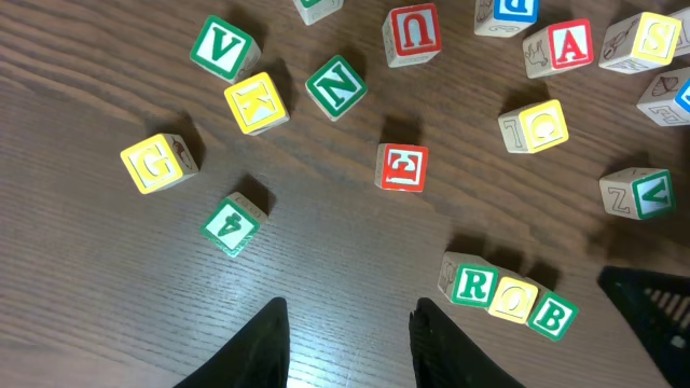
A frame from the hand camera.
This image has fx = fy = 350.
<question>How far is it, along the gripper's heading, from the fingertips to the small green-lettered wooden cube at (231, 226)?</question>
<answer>Roughly 0.125 metres.</answer>
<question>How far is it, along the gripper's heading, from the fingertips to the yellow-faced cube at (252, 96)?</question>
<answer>Roughly 0.153 metres.</answer>
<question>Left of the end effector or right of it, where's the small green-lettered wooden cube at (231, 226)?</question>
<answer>From what I can see, left.</answer>
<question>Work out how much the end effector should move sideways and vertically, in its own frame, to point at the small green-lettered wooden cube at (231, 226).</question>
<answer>Move the gripper 0.075 metres left and 0.047 metres down.</answer>
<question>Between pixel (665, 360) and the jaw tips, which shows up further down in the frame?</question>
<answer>In the frame, pixel (665, 360) appears further down.</answer>
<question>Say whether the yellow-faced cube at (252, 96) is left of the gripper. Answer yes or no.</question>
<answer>Yes.</answer>
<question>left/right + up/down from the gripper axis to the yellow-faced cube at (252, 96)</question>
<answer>Aligning the claw with the yellow-faced cube at (252, 96) in gripper coordinates takes 0.059 metres left and 0.031 metres up.</answer>
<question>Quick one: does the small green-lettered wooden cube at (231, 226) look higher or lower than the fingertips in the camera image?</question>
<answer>The small green-lettered wooden cube at (231, 226) is higher in the camera image.</answer>
